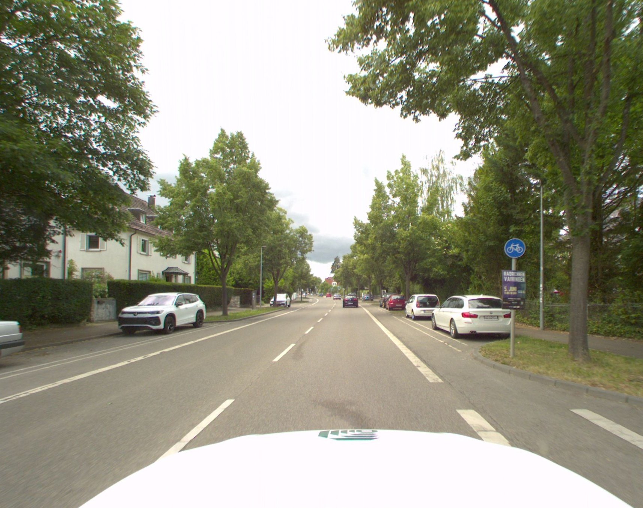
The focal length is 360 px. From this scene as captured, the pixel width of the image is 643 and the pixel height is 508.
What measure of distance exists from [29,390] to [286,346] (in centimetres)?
588

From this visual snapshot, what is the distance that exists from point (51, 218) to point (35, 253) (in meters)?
1.48

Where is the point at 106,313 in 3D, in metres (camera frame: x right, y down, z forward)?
(-10.80, 3.02, 18.82)

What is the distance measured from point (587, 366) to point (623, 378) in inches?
38.4

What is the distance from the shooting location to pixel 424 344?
1032cm

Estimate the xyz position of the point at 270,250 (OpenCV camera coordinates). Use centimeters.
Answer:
(-533, -25, 3901)

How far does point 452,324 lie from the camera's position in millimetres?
12080

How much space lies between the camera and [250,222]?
23.7 metres

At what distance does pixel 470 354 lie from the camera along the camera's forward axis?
27.4ft

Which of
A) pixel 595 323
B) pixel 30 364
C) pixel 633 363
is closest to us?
pixel 633 363

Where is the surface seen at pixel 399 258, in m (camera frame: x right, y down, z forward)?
(6.17, 0.42, 28.46)

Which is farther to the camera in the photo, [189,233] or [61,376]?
[189,233]

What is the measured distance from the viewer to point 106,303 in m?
18.9

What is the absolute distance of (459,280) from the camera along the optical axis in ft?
92.6

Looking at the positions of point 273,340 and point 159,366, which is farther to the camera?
point 273,340

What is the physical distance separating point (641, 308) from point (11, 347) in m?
16.1

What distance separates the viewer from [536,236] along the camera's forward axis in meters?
14.8

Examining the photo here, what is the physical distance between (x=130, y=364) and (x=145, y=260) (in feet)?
90.9

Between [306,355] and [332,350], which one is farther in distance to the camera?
[332,350]

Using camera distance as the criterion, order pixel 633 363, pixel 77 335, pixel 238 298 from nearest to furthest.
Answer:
pixel 633 363 < pixel 77 335 < pixel 238 298

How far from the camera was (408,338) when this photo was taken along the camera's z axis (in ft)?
38.7

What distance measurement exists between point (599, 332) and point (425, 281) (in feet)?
68.3

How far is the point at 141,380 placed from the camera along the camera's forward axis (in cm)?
668
